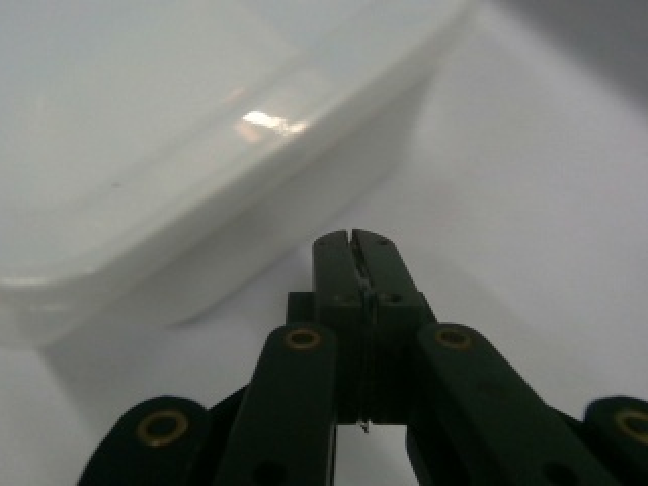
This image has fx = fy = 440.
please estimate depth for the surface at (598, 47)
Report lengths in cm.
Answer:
Approximately 16.6 cm.
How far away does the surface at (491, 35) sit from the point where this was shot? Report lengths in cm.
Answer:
Roughly 16.9 cm from the viewpoint.
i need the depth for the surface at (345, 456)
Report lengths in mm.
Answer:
Close to 120 mm.
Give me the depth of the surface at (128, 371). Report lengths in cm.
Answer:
It's 13.0 cm away.
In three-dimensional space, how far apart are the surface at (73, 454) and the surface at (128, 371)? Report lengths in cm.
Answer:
It comes to 2.6 cm.
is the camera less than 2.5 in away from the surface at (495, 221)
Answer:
no
